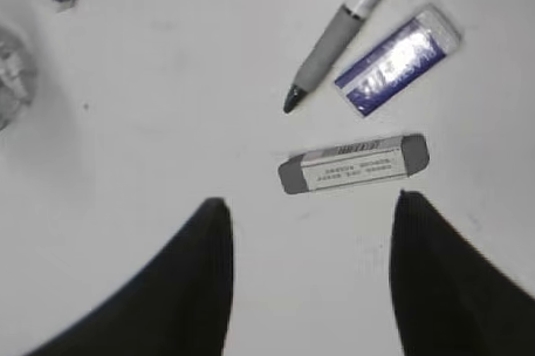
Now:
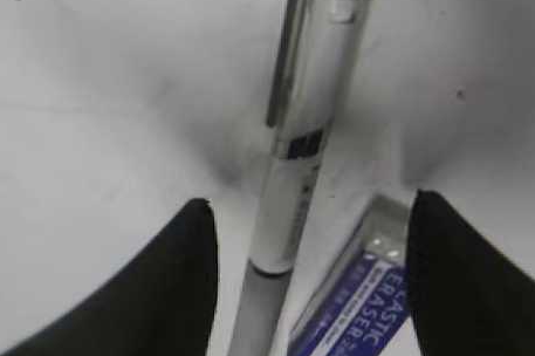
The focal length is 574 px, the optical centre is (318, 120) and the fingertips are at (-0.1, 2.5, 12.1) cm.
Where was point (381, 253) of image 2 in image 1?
[422, 23]
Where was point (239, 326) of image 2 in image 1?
[319, 45]
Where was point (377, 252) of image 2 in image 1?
[420, 22]
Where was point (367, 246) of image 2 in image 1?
[416, 16]
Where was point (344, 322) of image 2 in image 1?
[382, 63]
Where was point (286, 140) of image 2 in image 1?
out of view
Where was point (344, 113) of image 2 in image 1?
out of view
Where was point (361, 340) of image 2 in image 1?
[386, 80]
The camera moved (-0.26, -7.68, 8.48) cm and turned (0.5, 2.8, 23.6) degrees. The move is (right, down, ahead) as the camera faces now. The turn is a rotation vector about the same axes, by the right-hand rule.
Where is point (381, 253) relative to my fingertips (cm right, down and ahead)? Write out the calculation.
Same point in image 1: (422, 23)
Lens distortion: small
Corrected for the turn = (422, 23) rotated by (-0.5, -2.8, -23.6) degrees = (348, 1)
Parallax in y = 1 - 253 = -252 px
Pixels from centre = 1 - 120 = -119 px
Depth = (focal length × move down - pixels from centre × move ahead) / parallax = (574 × (-7.68) - (-119) × 8.48) / (-252) = (-4408.32 - (-1009.12)) / (-252) = -3399.2 / (-252) = 13.5 cm
Right of the camera = (x - centre x) × depth / focal length = (381 - 318) × 13.5 / 574 = 1.5 cm
Down from the camera = (y - centre y) × depth / focal length = (253 - 120) × 13.5 / 574 = 3.1 cm
From the fingertips = (right, down, depth) - fingertips = (1.5, 3.1, 13.5) - (-0.1, 2.5, 12.1) = (1.6, 0.6, 1.4) cm
Would closing now pinch that exact spot? maybe
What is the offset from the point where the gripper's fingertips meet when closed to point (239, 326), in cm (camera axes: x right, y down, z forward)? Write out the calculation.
Same point in image 1: (319, 45)
Lens distortion: small
Corrected for the turn = (319, 45) rotated by (-0.5, -2.8, -23.6) degrees = (263, 61)
Parallax in y = 61 - 326 = -265 px
Pixels from centre = 61 - 120 = -59 px
Depth = (focal length × move down - pixels from centre × move ahead) / parallax = (574 × (-7.68) - (-59) × 8.48) / (-265) = (-4408.32 - (-500.32)) / (-265) = -3908 / (-265) = 14.7 cm
Right of the camera = (x - centre x) × depth / focal length = (239 - 318) × 14.7 / 574 = -2.0 cm
Down from the camera = (y - centre y) × depth / focal length = (326 - 120) × 14.7 / 574 = 5.3 cm
From the fingertips = (right, down, depth) - fingertips = (-2.0, 5.3, 14.7) - (-0.1, 2.5, 12.1) = (-1.9, 2.8, 2.6) cm
Would closing now pinch that exact spot? no
